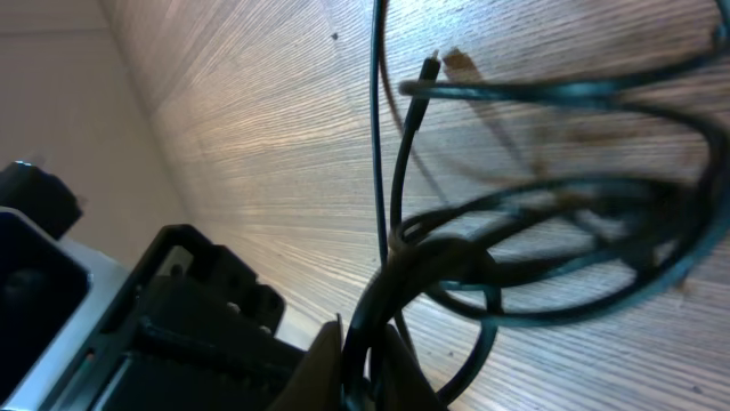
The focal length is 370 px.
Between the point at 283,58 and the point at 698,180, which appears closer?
the point at 698,180

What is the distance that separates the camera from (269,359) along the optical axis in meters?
0.109

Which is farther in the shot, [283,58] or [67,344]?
[283,58]

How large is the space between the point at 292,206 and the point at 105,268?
27.7cm

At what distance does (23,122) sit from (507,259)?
0.792 metres

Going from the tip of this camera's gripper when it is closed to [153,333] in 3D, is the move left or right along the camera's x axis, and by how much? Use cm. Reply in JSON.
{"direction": "left", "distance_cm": 6.5}

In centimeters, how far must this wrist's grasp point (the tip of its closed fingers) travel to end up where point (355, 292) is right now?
29.2

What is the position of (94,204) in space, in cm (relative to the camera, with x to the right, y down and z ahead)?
(-49.9, 0.1, 68.5)

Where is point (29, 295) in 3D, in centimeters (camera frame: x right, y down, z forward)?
(-8.6, 2.4, 9.5)

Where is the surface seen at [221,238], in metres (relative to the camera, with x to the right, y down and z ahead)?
(-0.248, 0.059, 0.656)

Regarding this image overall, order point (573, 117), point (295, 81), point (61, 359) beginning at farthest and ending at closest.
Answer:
point (295, 81), point (573, 117), point (61, 359)

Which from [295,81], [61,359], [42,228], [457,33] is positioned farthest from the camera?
[295,81]

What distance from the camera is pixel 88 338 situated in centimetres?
12.8

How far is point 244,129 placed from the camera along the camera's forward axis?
425mm

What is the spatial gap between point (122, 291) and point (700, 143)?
0.226 metres

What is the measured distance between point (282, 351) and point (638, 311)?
6.93 inches

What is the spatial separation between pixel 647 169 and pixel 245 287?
7.31 inches

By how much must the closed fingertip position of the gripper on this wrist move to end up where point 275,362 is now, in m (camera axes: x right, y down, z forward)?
(-0.025, 0.012, 0.014)

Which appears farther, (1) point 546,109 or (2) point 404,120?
(2) point 404,120

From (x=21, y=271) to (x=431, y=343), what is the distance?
0.945 ft

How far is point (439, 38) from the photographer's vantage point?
0.203m

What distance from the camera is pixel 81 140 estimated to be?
67.1cm

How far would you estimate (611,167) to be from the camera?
165 mm

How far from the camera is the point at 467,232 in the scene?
24.0 cm

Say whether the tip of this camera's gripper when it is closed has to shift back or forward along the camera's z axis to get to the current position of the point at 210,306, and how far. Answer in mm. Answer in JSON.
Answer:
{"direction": "forward", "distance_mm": 26}

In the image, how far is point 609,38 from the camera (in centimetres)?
14.8

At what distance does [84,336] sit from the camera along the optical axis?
5.15 inches
